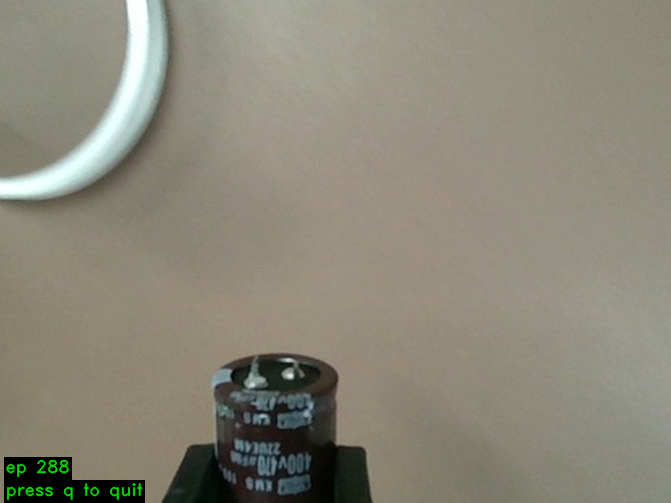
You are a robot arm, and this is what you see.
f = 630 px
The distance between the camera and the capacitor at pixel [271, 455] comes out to 140 millimetres.
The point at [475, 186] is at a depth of 305 millimetres.
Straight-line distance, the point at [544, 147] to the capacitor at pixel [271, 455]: 217 millimetres.
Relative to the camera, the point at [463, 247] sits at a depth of 308 millimetres.
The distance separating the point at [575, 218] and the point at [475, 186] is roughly 49 millimetres.
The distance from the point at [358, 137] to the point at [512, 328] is 120 millimetres.
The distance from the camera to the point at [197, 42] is 316 millimetres.
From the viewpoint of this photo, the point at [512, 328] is 309 millimetres away.
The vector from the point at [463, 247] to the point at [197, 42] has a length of 168 millimetres.
